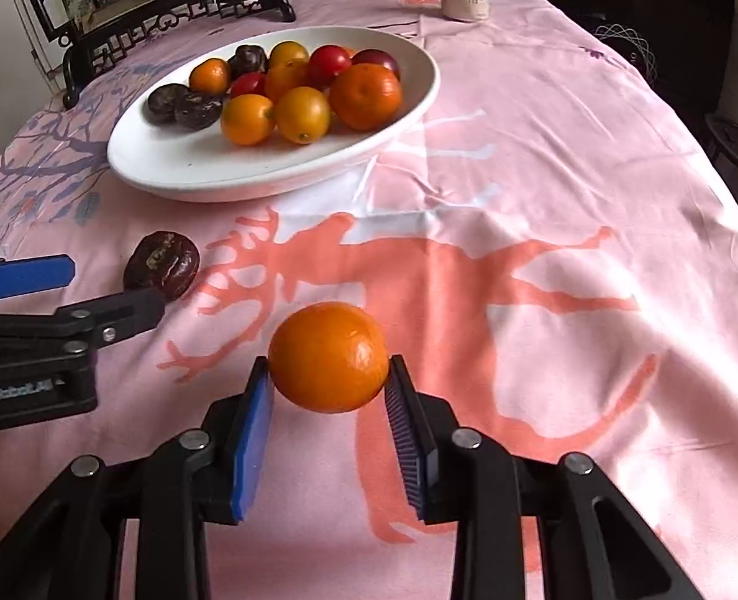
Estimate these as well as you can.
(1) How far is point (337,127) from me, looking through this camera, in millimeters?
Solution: 242mm
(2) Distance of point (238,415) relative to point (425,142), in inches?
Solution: 8.1in
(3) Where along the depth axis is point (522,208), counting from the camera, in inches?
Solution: 7.7in
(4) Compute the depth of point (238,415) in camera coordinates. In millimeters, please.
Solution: 88mm
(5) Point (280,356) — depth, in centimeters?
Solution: 11.2cm
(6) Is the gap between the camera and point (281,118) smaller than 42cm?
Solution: yes
